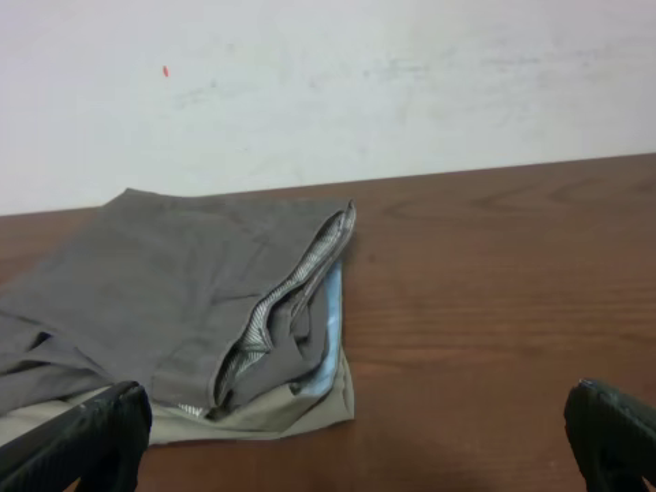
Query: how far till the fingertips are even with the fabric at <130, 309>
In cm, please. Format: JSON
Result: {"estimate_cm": 17.3}
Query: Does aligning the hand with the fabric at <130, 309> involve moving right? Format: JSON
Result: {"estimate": false}
